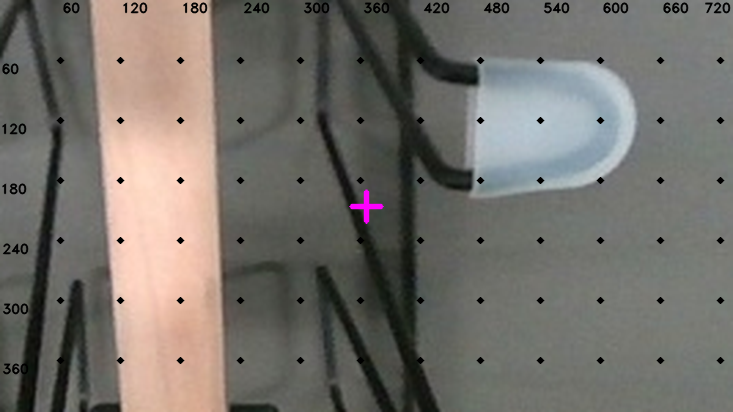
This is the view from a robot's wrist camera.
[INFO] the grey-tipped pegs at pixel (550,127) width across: 0.025 m
